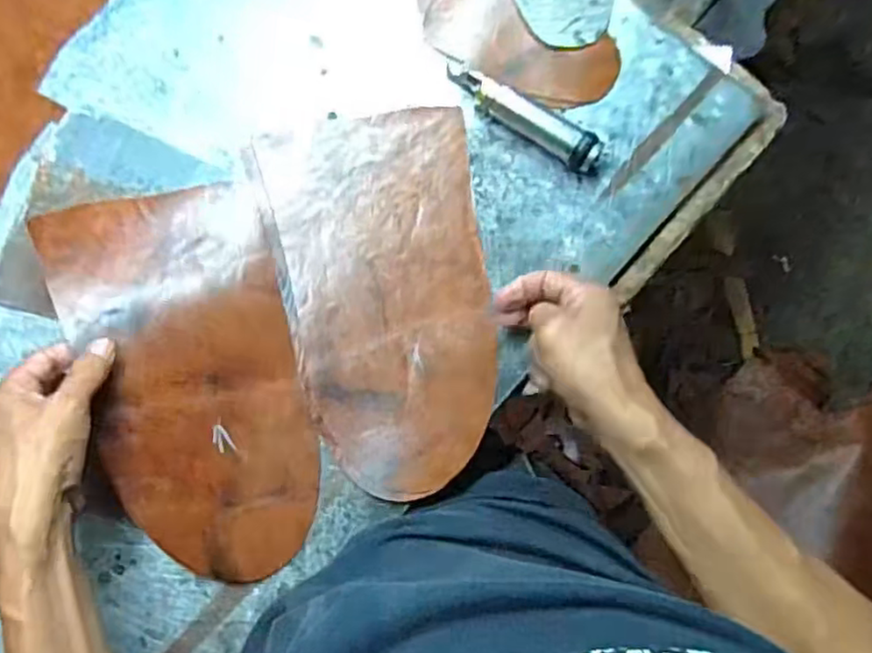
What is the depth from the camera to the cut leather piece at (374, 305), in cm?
52.4
